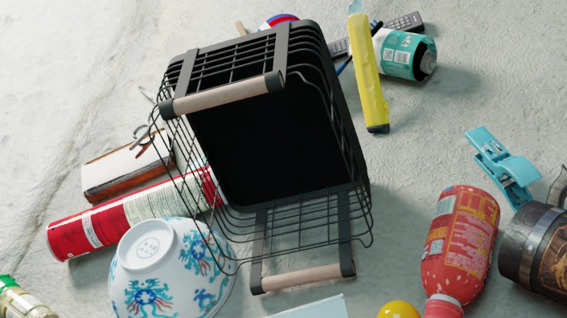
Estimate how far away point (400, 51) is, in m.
0.870
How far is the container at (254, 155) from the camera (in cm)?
72.1
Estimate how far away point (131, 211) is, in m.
0.837
